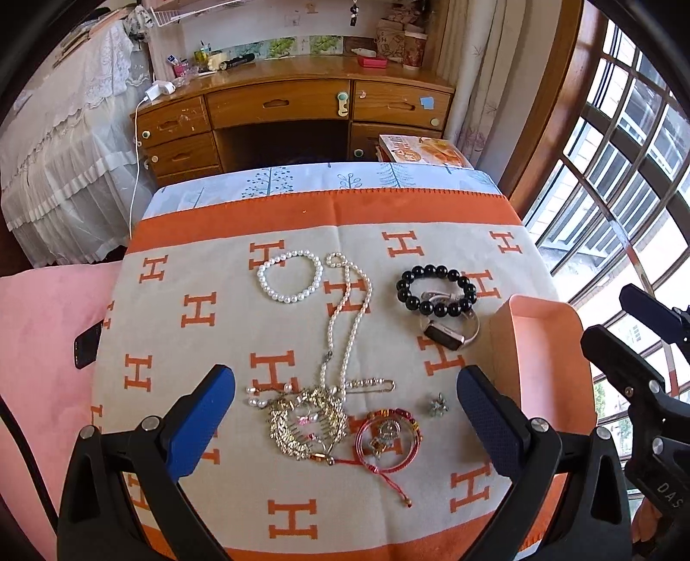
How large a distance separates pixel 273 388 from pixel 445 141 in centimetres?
84.2

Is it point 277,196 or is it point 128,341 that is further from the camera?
point 277,196

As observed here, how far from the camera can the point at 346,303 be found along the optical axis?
28.7 cm

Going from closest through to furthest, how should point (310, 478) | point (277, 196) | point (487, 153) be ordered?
point (310, 478) → point (277, 196) → point (487, 153)

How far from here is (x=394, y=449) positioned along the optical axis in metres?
0.211

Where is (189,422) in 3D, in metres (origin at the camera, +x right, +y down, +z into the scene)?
(-0.050, 0.043, 0.069)

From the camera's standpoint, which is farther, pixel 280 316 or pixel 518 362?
pixel 280 316

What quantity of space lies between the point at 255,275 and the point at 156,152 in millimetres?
949

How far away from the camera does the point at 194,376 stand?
0.236m

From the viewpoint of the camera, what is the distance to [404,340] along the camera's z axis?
267mm

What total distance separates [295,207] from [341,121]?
25.61 inches

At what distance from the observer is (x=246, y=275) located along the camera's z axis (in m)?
0.301

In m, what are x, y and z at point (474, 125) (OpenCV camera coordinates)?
(0.460, -0.585, 0.712)

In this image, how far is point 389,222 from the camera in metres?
0.351

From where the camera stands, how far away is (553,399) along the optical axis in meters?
0.224

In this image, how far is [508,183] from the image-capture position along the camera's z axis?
0.687 meters

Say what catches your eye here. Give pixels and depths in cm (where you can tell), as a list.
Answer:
- gold pendant (301, 425): 22.0 cm
- pin (371, 384): 24.0 cm
- pink cover (38, 328)
- dark phone (87, 345)
- pearl necklace (355, 323)
- small flower charm (438, 404): 22.9 cm

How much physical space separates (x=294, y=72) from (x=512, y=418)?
966 millimetres
